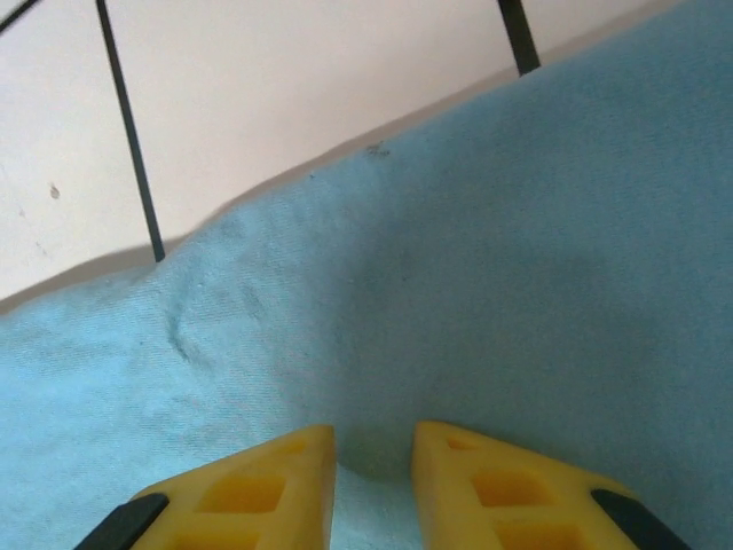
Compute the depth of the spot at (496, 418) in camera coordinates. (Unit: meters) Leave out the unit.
0.084
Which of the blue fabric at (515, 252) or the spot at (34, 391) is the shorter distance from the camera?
blue fabric at (515, 252)
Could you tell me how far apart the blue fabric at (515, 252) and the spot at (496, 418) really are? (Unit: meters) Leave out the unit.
0.031
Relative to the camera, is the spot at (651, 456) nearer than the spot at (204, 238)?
yes
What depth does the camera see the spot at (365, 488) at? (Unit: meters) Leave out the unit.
0.095
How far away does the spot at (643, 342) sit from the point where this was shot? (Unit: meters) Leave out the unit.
0.076
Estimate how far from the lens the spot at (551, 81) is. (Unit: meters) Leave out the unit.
0.079
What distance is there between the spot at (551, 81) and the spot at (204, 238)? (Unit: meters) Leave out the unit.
0.080
